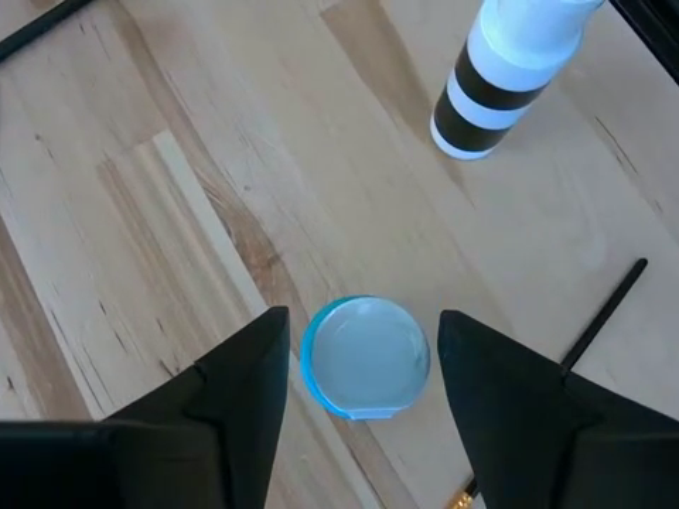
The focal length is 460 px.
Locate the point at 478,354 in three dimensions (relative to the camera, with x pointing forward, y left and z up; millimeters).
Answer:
(82, -25, -18)

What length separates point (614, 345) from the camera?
0.659 ft

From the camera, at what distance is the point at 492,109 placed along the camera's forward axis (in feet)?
0.56

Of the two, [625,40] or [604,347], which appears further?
[625,40]

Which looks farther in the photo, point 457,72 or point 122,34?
point 122,34

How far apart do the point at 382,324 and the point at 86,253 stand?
0.16m

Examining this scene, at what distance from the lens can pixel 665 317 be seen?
0.20 metres

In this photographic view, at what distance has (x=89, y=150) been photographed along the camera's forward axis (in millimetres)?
215

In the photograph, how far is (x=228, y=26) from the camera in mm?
231

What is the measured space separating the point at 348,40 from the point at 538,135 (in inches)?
4.09

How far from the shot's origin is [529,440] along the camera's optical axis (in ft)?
0.22

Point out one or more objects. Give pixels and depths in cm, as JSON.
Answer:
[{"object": "black-banded bottle", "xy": [501, 78], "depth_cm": 15.5}, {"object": "white cap", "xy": [362, 358], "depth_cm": 9.9}]

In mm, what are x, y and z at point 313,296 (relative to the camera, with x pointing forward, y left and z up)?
(203, 12, -19)

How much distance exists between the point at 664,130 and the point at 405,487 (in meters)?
0.20

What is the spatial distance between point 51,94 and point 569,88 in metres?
0.26

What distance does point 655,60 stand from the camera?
232 millimetres

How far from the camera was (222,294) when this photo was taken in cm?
20.2

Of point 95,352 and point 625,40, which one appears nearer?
point 95,352
